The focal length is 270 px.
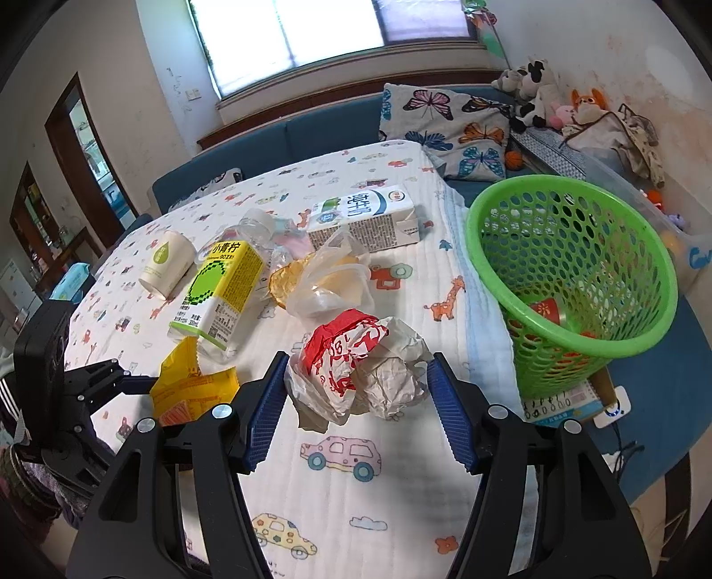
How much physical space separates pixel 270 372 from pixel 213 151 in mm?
1616

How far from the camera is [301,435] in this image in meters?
0.162

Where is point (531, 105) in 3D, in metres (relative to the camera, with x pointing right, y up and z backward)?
(0.754, 0.791, -0.819)

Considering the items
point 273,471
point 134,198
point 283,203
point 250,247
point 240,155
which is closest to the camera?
point 273,471

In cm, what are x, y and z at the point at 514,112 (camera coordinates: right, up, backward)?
(72.4, 81.5, -92.9)

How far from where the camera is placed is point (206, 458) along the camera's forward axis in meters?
0.052

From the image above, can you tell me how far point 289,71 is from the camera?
1497 millimetres

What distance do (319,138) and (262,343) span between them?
4.079 ft

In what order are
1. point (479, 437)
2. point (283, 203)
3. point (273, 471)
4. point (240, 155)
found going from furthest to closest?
1. point (240, 155)
2. point (283, 203)
3. point (273, 471)
4. point (479, 437)

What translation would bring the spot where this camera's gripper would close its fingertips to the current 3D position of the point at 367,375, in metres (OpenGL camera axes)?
(0.002, 0.004, 0.033)

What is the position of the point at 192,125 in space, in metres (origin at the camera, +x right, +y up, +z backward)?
(-1.135, 1.104, -1.374)

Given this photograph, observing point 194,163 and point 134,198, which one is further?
point 134,198

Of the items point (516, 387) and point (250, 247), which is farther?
point (250, 247)

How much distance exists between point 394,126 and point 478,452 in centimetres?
124.0

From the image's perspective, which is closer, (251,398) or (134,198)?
(251,398)

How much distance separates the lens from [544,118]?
77.2 cm

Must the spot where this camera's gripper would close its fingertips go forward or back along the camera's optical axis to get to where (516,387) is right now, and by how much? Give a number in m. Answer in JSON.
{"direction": "forward", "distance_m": 0.020}

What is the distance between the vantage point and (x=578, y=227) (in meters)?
0.303

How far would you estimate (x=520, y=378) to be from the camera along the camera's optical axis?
0.290 meters

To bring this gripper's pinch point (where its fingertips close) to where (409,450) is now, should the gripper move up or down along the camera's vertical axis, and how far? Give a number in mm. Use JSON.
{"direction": "down", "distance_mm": 61}

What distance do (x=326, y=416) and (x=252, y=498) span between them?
0.114 meters

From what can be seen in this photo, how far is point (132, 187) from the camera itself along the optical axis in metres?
1.482

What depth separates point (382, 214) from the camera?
248mm

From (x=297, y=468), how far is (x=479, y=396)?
0.423ft

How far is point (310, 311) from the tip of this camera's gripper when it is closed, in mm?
64

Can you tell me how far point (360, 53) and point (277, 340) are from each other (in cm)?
202.7

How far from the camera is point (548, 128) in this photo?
0.779 meters
